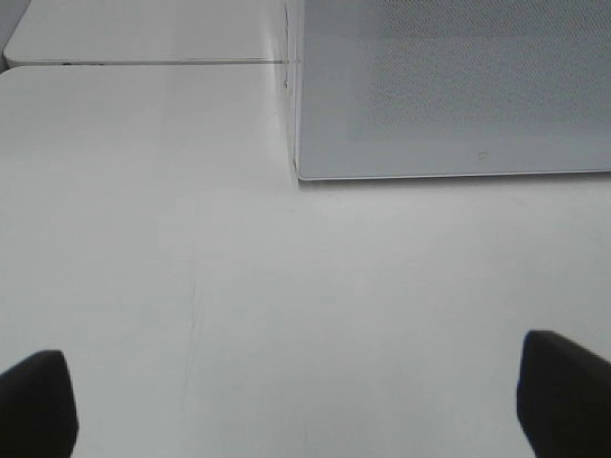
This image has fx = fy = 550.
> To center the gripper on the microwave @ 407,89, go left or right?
The microwave @ 407,89? right.
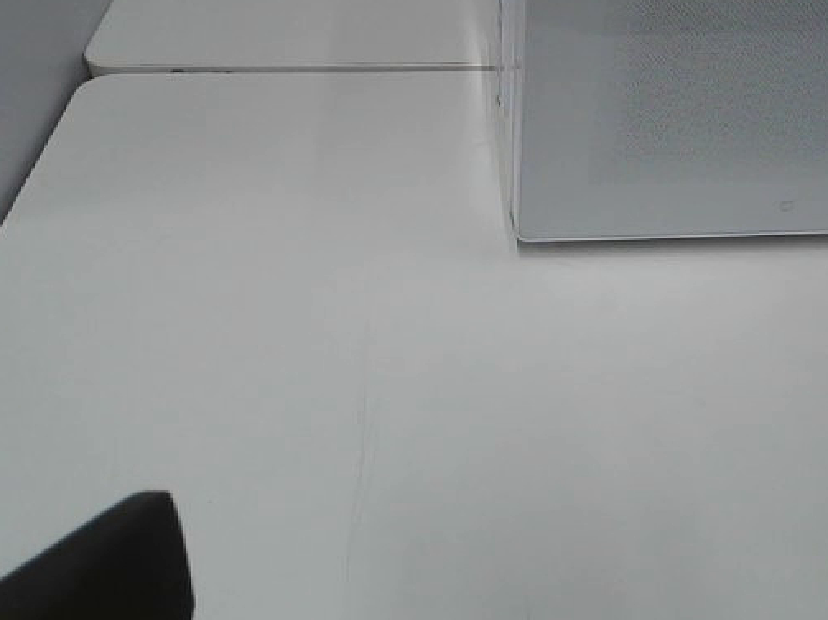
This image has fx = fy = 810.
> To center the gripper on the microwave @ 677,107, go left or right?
The microwave @ 677,107? right.
